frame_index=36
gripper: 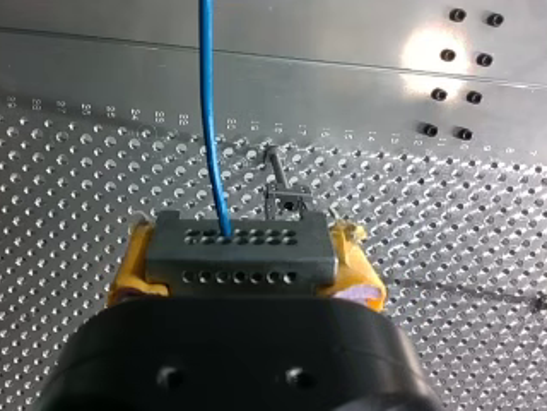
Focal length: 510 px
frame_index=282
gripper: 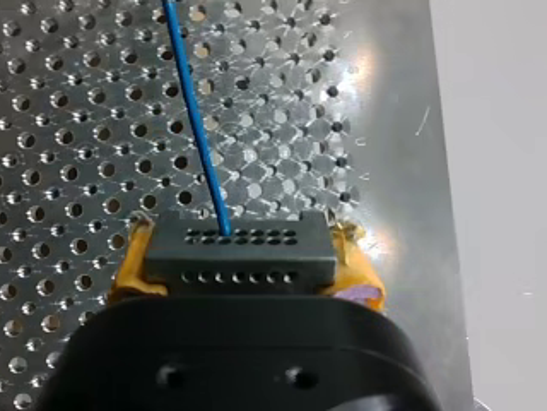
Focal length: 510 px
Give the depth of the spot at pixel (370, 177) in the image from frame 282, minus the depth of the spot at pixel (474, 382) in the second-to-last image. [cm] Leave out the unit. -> -25.7
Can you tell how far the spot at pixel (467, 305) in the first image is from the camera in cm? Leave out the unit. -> 51.2
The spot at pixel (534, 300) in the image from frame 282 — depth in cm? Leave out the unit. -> 31.1
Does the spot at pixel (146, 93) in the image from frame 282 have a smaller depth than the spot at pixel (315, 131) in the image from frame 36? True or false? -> True
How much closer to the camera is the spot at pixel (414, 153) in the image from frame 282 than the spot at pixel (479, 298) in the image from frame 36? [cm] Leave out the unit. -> 21.4
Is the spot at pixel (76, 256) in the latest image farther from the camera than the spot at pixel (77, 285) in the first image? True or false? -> False
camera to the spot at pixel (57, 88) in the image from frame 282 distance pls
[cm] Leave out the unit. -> 27.0
